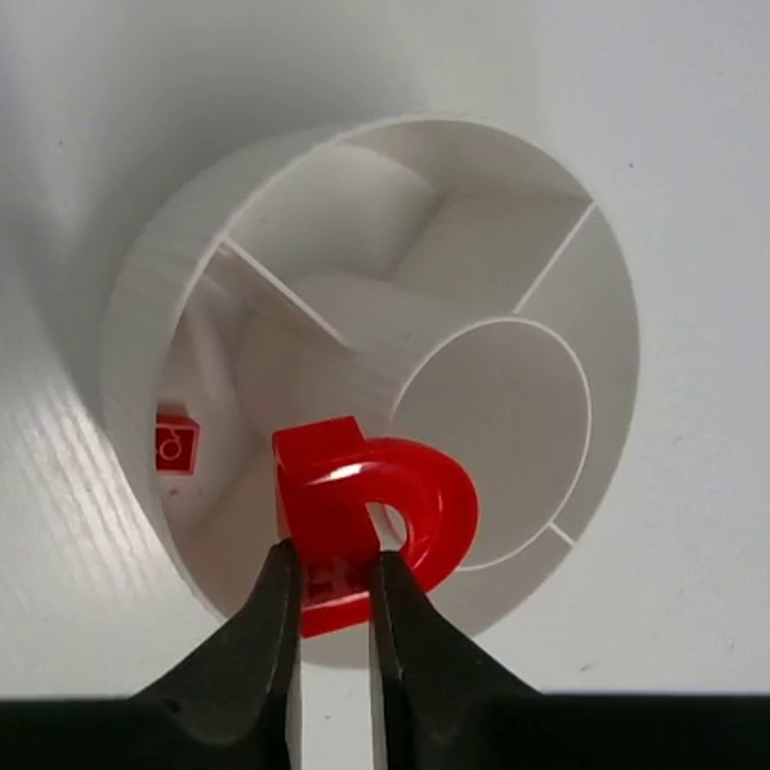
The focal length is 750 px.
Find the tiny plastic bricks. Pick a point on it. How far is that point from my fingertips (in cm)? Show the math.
Where the fingertips would meet: at (338, 561), depth ≈ 14.9 cm
Tiny plastic bricks: at (175, 443), depth ≈ 23.6 cm
Ahead = object depth - fingertip depth = 23.6 - 14.9 = 8.7 cm
Right of the fingertips ≈ -5.3 cm
Down from the fingertips ≈ -2.4 cm
Total distance = √(ahead² + right² + down²) = √(8.7² + (-5.3)² + (-2.4)²) = 10.5 cm
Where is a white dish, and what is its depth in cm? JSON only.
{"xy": [130, 320], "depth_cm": 18.1}
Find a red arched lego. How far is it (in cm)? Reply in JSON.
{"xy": [326, 474], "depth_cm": 13.7}
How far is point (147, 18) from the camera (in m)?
0.22
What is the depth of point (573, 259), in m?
0.22
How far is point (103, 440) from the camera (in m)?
0.25
